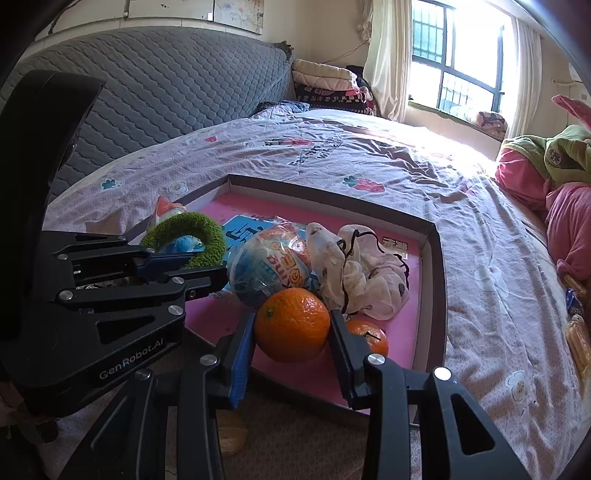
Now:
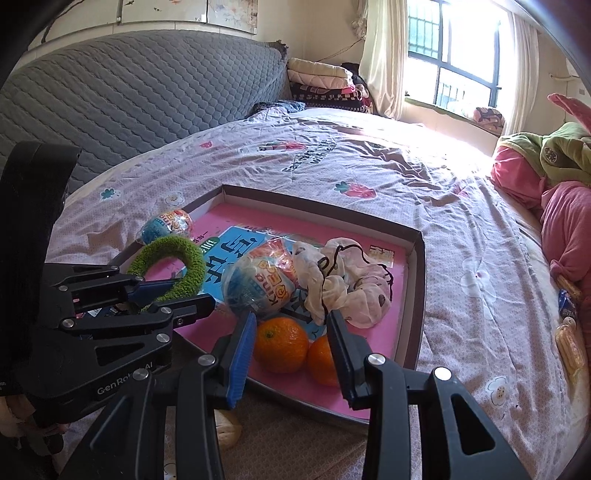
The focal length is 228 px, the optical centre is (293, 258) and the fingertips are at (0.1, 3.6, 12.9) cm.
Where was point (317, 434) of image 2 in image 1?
[335, 437]
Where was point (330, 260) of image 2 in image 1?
[347, 244]
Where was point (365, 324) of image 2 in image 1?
[386, 314]
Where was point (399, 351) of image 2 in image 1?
[420, 344]
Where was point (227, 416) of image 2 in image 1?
[231, 417]
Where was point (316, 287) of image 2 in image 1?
[336, 269]
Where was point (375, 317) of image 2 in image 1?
[396, 306]
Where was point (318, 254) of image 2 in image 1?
[335, 236]
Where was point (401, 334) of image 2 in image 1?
[420, 326]
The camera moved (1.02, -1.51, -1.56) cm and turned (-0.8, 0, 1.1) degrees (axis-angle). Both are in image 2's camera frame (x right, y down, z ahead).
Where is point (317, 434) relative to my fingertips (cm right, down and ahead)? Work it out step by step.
Match in image 1: (335, 437)
Lens distortion: too large to triangulate
Depth ≈ 11.8 cm
Right of the camera ≈ 1.6 cm
Down from the camera ≈ 11.8 cm
Offset = (right, down, depth) − fingertips = (1.6, 11.8, 11.8) − (0.1, 3.6, 12.9) = (1.5, 8.2, -1.1) cm
Between the fingers? no
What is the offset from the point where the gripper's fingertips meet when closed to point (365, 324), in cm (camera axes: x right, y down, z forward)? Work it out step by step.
Match in image 1: (386, 314)
Lens distortion: too large to triangulate
Depth ≈ 15.3 cm
Right of the camera ≈ 5.2 cm
Down from the camera ≈ 4.7 cm
Offset = (right, down, depth) − fingertips = (5.2, 4.7, 15.3) − (0.1, 3.6, 12.9) = (5.1, 1.1, 2.4) cm
Between the fingers? no
